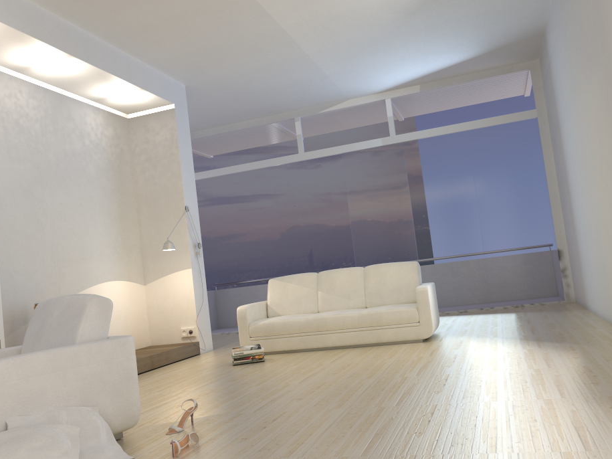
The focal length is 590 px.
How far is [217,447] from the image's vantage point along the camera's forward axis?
2954 mm

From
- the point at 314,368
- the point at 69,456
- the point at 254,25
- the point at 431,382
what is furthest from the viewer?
the point at 254,25

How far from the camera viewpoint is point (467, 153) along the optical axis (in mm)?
9079

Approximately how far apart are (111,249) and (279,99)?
3606 millimetres

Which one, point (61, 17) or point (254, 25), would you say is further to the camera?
point (254, 25)

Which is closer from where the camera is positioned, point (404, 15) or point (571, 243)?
point (404, 15)

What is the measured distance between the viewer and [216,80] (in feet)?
26.3

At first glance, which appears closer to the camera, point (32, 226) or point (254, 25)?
point (32, 226)

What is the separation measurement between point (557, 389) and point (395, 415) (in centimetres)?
96

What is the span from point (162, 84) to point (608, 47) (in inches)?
201

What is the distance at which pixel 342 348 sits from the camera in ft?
20.8

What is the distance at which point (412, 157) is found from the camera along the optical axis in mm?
9332

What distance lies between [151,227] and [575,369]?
549cm

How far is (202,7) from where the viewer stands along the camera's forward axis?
5.92m

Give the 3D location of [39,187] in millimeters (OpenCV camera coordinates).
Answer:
(-2774, -434, 6156)

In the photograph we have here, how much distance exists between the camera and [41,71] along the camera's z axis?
242 inches

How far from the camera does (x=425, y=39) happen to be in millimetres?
7477

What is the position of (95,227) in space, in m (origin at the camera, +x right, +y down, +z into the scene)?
(-2.46, -0.02, 6.95)

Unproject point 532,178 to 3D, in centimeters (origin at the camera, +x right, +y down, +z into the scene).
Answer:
(333, -75, 877)

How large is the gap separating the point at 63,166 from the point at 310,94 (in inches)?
158

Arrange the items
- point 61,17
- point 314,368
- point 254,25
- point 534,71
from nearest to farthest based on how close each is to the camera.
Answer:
point 314,368
point 61,17
point 254,25
point 534,71

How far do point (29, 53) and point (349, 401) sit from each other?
4.50 meters

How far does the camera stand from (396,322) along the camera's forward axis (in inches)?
241
